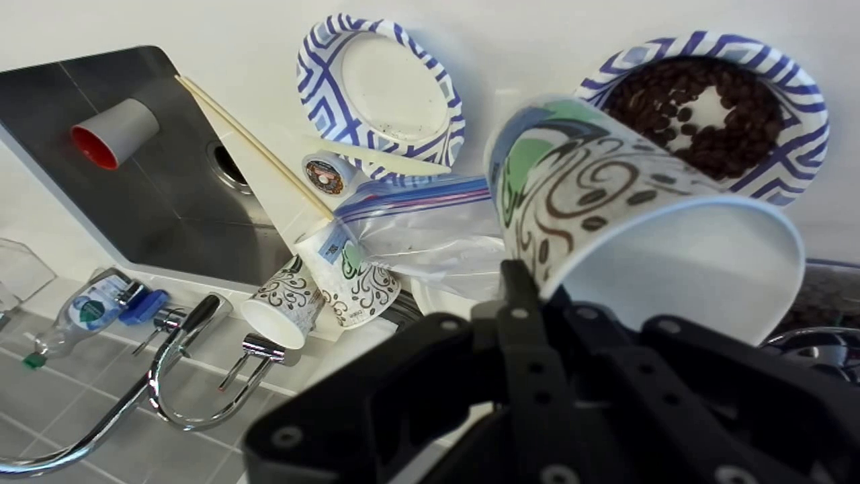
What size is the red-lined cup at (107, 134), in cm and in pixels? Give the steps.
Actual size ≈ 13.2 cm
Edge pixels: (85, 155), (142, 104)
Size in the image = sqrt((142 - 85)^2 + (155 - 104)^2) = 76 px
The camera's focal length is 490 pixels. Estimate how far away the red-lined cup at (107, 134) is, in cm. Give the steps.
Depth = focal length * actual size / size in the image = 490 * 13.2 / 76 = 85.1 cm
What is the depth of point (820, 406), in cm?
9.3
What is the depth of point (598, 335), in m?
0.118
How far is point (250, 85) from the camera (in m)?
0.488
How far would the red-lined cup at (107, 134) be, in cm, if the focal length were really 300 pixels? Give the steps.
Depth = focal length * actual size / size in the image = 300 * 13.2 / 76 = 52.1 cm
